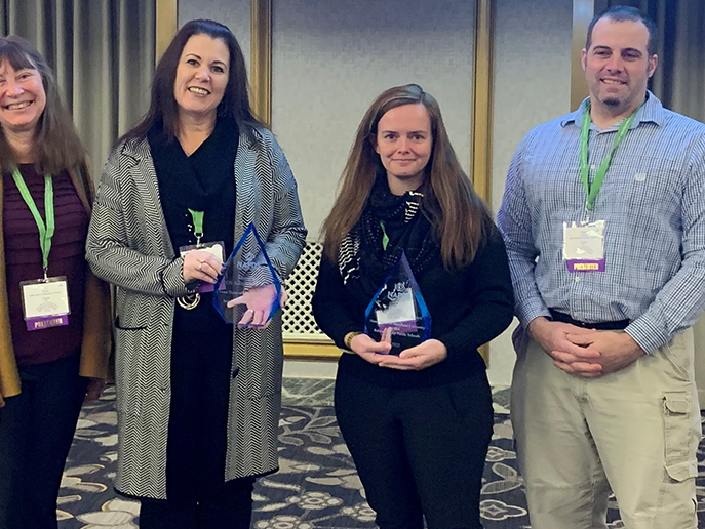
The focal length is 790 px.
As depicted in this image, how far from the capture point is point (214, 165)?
6.31 feet

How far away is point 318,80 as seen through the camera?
4468 mm

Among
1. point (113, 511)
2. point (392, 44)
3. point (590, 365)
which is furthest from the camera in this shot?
point (392, 44)

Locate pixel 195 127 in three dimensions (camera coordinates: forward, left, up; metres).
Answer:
(1.96, 0.39, 0.34)

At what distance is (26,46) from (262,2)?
2.65 metres

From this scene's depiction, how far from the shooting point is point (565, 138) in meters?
2.02

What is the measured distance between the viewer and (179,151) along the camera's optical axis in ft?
6.32

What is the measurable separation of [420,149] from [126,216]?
2.38 ft

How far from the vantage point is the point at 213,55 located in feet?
6.19

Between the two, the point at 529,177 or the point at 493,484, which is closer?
the point at 529,177

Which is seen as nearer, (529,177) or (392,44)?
(529,177)

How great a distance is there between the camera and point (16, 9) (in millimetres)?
4674

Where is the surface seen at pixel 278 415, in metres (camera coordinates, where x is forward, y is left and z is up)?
(2.06, 0.19, -0.40)

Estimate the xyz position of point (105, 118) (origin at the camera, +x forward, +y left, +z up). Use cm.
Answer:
(472, 149, 88)

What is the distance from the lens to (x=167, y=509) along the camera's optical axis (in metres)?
1.94

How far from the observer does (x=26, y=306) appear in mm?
1837

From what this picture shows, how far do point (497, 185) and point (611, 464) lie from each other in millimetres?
2709

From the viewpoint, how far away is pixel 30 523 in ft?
6.37

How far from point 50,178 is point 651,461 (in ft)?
5.23

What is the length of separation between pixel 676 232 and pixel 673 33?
2931 mm

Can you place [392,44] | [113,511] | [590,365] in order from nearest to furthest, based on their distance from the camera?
[590,365], [113,511], [392,44]

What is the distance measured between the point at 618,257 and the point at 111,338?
50.1 inches
